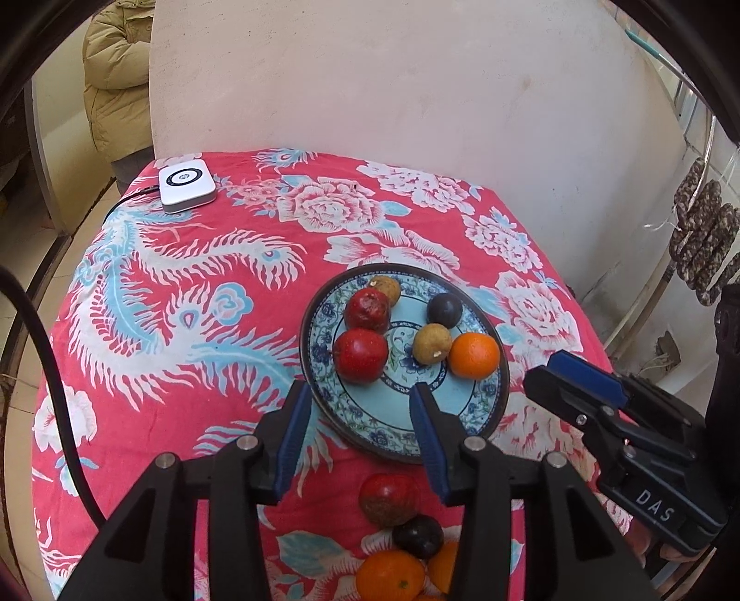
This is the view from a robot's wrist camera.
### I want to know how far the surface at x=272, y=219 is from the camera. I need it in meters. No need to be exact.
The depth is 0.25 m.

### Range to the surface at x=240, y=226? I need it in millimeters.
Roughly 231 mm from the viewpoint.

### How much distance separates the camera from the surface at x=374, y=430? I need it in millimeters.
It's about 149 mm away.

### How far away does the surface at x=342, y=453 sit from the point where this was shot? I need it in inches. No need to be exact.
Looks like 6 in.

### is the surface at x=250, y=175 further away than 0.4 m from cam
no

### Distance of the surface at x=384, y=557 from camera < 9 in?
yes

